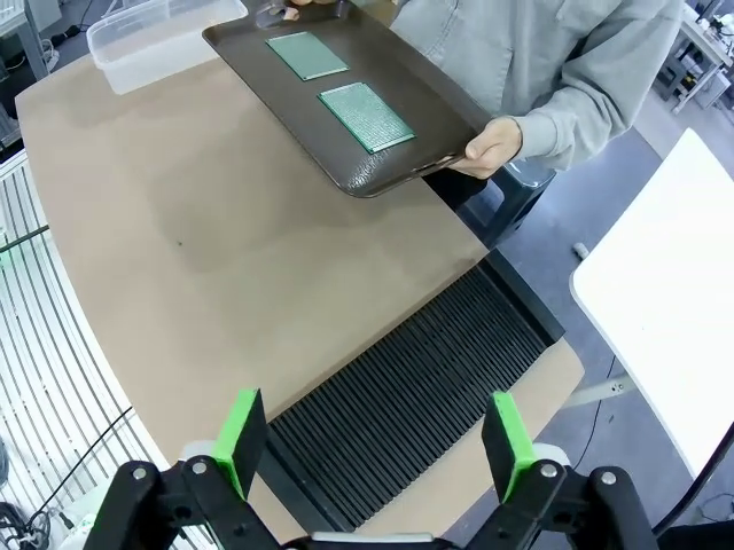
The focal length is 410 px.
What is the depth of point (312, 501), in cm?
46.5
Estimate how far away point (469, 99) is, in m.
0.57
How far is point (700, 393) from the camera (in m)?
0.66
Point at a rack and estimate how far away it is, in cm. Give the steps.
Pixel: (424, 390)
Endpoints: (367, 350), (449, 448)
Span in pixels = √((449 - 367)² + (448 - 350)²) = 128 px
Actual span ≈ 17.8 cm
Distance from the camera = focal length · actual span / span in pixels = 410 · 17.8 / 128 = 57.0 cm
